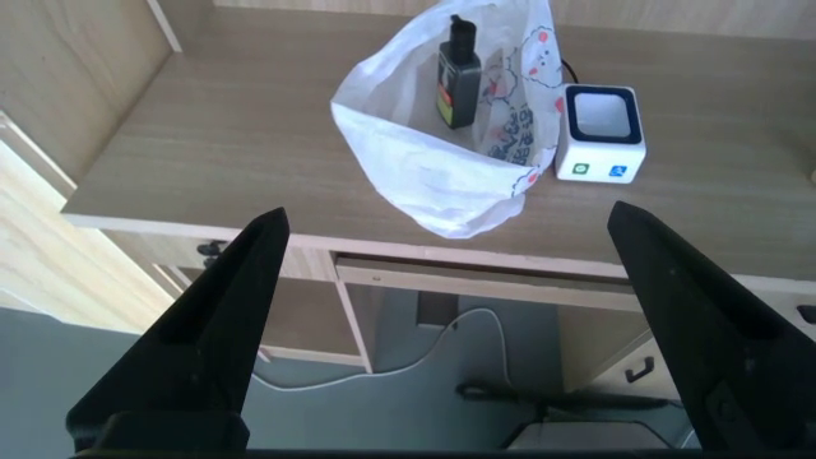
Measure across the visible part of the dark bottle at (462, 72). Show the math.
Real size ≈ 5.6 cm
Opposite edges: (437, 72), (480, 72)
Size in pixels = 480 − 437 = 43 px
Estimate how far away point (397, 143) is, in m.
0.429
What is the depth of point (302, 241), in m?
0.496
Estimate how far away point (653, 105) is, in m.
0.615
